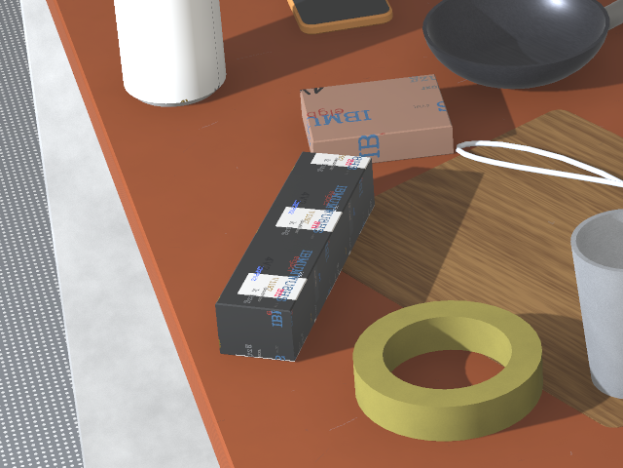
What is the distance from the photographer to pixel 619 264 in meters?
1.609

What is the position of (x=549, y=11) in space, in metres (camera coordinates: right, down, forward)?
(0.172, -0.161, 1.983)

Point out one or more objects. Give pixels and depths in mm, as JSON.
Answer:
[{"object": "box", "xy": [295, 256], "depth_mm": 1686}]

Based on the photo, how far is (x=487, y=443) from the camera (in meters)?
1.571

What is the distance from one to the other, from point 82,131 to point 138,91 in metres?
0.402

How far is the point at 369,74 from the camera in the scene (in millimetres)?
1959

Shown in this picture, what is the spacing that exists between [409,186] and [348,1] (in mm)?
265

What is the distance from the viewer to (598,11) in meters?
1.949

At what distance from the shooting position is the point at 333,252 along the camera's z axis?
171.5cm

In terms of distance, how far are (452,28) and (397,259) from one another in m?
0.284

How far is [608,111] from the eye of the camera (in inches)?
74.41

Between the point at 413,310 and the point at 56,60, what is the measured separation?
0.723 m

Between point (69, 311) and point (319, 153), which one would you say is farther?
point (69, 311)

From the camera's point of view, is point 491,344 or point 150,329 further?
point 150,329

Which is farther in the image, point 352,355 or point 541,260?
point 541,260

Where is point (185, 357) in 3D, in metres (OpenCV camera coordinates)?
(-0.077, 0.076, 1.684)

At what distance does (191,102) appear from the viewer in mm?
1937

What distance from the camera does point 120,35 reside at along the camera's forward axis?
6.321 ft
